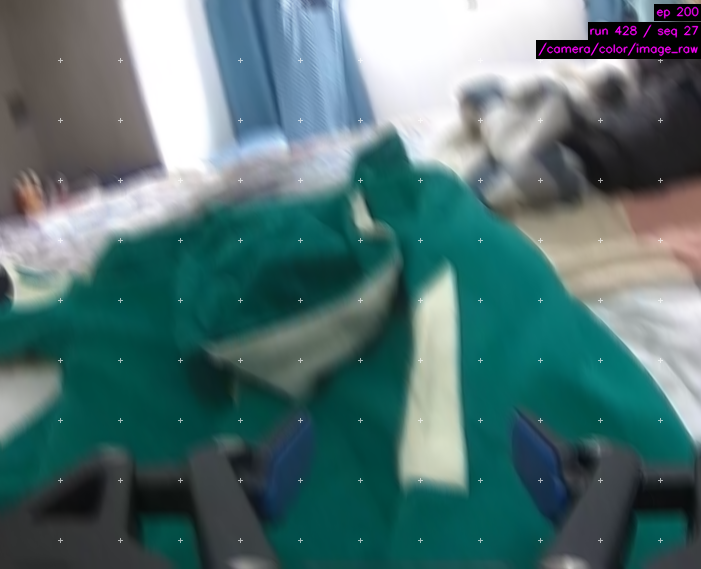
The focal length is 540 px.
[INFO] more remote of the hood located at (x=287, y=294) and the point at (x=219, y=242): point at (x=219, y=242)
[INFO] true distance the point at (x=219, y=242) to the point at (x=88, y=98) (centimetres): 135.8
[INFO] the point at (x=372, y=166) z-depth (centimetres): 55.4
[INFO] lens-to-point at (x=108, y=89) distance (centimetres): 154.7
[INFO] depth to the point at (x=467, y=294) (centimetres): 34.8
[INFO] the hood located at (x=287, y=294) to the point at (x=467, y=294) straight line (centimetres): 12.8
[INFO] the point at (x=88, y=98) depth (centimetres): 155.9
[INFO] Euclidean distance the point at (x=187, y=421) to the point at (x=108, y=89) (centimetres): 154.3
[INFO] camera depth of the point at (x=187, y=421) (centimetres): 37.1
